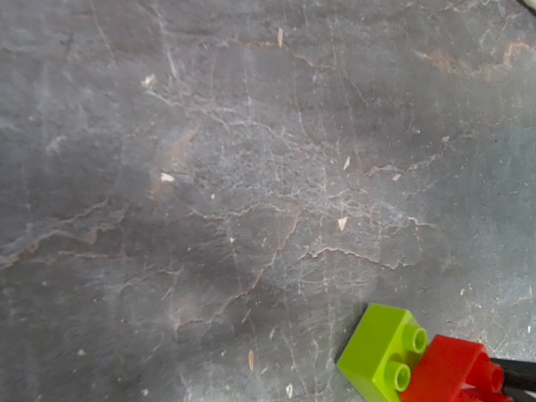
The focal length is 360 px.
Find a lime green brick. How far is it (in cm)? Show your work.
Location: (383, 352)
Endpoints: (343, 351), (413, 368)
Size in pixels = √((413 − 343)² + (368 − 351)²) = 72 px
Physical size ≈ 2.8 cm
Depth = focal length × physical size / size in pixels = 360 × 2.8 / 72 = 14.0 cm
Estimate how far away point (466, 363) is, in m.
0.133
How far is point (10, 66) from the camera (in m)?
0.093
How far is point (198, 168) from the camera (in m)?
0.120
